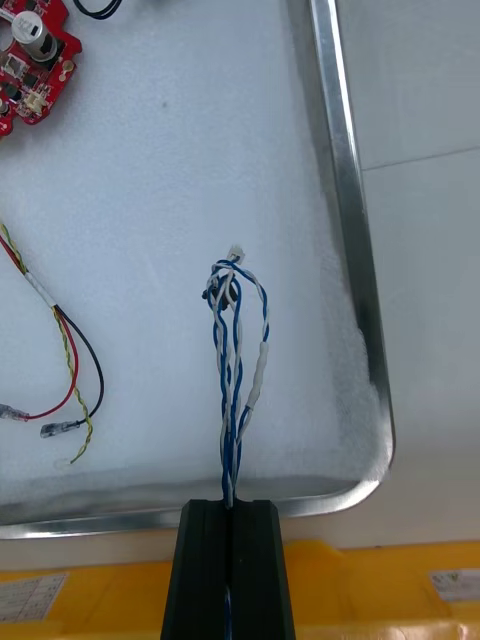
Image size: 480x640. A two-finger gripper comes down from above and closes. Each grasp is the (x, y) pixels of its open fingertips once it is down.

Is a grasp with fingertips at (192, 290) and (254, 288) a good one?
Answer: Yes

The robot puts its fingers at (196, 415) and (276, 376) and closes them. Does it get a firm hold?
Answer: Yes

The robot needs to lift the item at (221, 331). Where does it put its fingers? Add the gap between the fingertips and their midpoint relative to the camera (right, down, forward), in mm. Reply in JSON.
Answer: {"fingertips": [[200, 406], [247, 254]], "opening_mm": 85, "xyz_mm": [-4, 7, 208]}

